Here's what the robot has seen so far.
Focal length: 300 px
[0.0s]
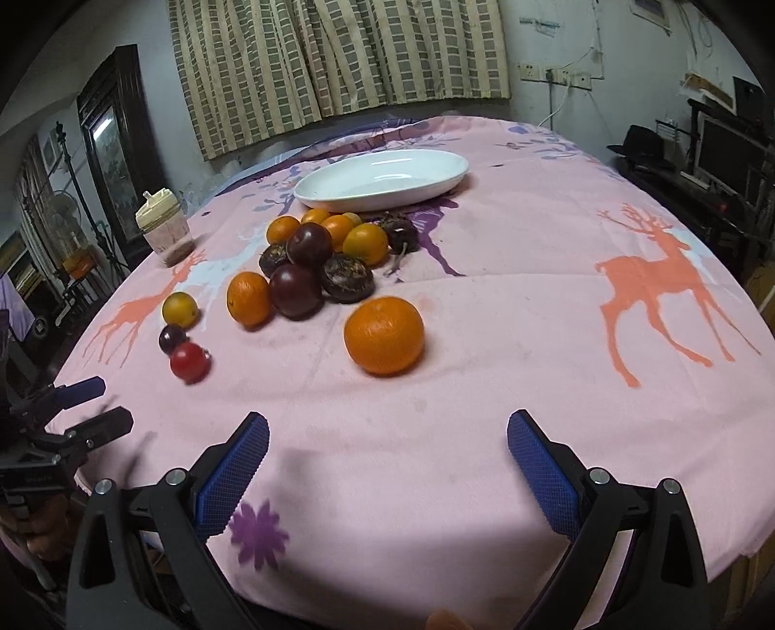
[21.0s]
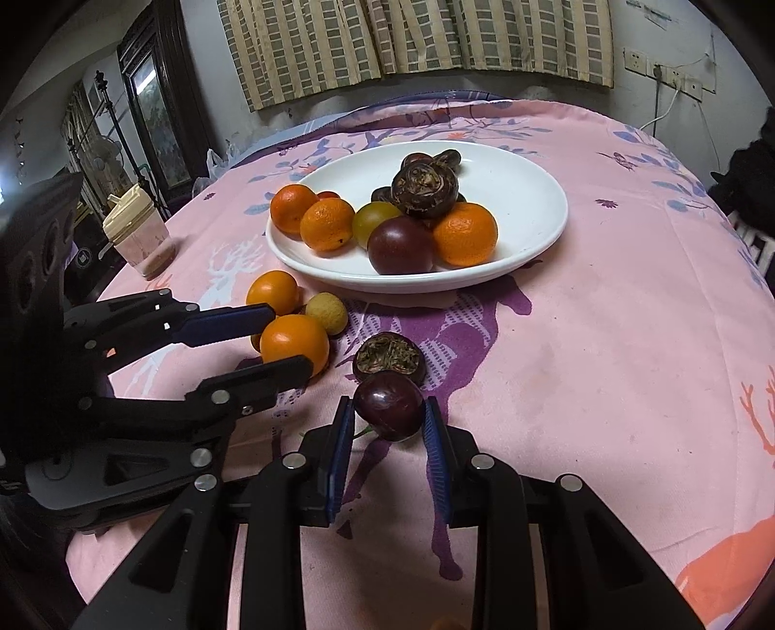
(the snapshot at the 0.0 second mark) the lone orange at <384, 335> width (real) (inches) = 1.8
